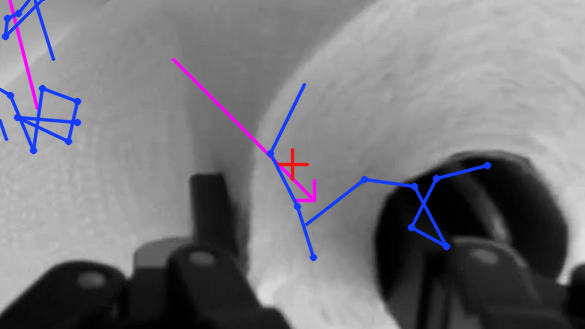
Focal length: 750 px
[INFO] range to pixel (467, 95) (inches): 6.0
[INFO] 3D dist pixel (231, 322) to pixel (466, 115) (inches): 2.9
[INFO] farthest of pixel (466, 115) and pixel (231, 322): pixel (466, 115)
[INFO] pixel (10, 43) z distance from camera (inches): 15.9
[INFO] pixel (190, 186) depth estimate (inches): 6.3
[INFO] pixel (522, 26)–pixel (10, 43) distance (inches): 12.8
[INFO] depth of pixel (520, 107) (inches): 6.2
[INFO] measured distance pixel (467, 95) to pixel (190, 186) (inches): 2.3
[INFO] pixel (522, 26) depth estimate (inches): 6.0
